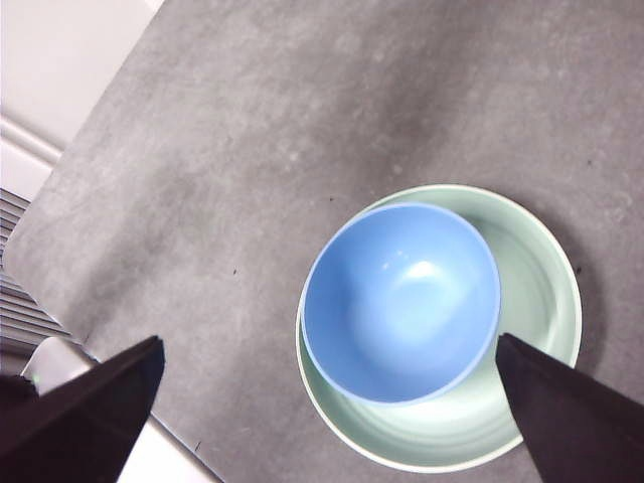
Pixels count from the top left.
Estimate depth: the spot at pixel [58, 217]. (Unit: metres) 0.663 metres
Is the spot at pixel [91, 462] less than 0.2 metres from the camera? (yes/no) yes
